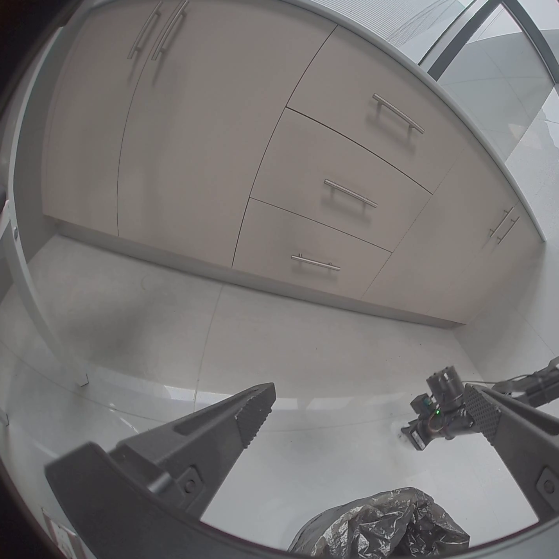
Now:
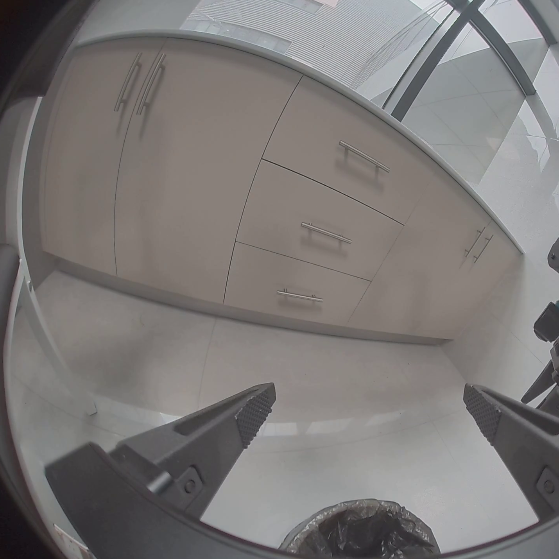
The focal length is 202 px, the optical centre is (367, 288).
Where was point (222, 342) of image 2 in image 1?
[228, 310]
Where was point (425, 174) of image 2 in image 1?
[458, 142]
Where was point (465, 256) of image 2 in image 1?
[489, 236]
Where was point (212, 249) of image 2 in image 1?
[223, 205]
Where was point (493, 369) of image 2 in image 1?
[505, 358]
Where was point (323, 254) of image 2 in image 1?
[345, 218]
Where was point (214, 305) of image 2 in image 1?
[221, 270]
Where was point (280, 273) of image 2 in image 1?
[296, 236]
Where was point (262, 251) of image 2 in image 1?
[278, 210]
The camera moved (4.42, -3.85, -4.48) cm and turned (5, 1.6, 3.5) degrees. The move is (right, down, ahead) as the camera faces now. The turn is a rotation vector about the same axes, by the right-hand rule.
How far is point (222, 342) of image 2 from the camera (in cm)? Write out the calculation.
In image 1: (228, 310)
Lens distortion: too large to triangulate
Depth ~ 56.4 cm
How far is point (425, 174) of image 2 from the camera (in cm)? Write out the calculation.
In image 1: (458, 142)
Lens distortion: too large to triangulate
Depth ~ 54.7 cm
